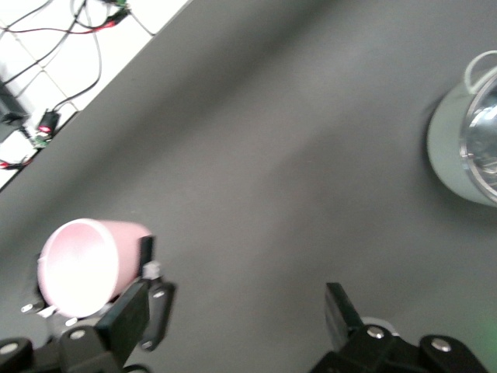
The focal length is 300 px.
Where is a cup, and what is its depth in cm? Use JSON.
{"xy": [78, 265], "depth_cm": 29.3}
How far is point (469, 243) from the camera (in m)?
0.600
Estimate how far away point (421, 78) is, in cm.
57.0
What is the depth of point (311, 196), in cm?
62.7
